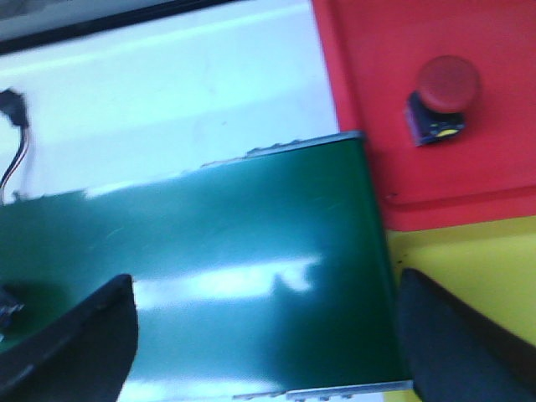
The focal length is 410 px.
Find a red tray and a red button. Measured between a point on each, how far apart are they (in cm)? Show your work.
Red tray: at (471, 177), depth: about 31.8 cm
Red button: at (447, 79), depth: about 26.0 cm
Offset in the image plane: about 7.4 cm
Depth offset = 31.8 - 26.0 = 5.8 cm
Distance = sqrt(offset in the image plane^2 + depth offset^2) = sqrt(7.4^2 + 5.8^2) = 9.4 cm
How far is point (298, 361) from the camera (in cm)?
24.7
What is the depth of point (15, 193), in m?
0.378
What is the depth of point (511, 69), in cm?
33.0
